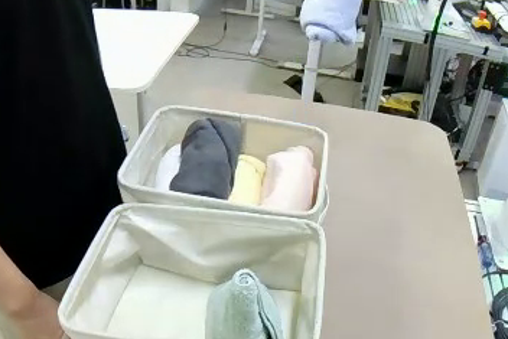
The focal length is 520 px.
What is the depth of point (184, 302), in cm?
71.1
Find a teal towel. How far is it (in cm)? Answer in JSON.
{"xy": [244, 320], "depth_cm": 51.8}
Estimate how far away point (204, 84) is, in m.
3.160
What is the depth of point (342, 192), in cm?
92.6
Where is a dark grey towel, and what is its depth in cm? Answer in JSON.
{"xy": [212, 140], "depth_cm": 77.0}
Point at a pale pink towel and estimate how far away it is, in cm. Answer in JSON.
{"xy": [290, 181], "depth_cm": 76.7}
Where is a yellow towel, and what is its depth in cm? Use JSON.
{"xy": [251, 169], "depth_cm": 83.0}
